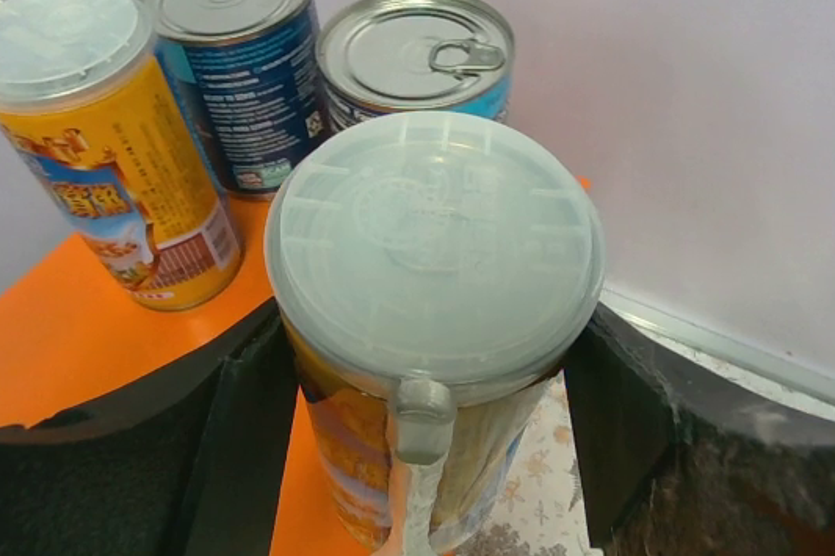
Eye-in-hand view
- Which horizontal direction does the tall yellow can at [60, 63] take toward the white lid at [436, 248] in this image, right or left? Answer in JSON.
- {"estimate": "right"}
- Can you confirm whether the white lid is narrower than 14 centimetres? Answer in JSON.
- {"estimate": true}
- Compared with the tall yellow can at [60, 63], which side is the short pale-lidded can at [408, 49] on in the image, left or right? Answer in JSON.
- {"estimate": "right"}
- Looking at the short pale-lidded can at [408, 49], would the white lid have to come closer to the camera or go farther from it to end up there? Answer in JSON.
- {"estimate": "farther"}
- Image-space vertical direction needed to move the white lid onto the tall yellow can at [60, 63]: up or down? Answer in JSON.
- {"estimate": "up"}
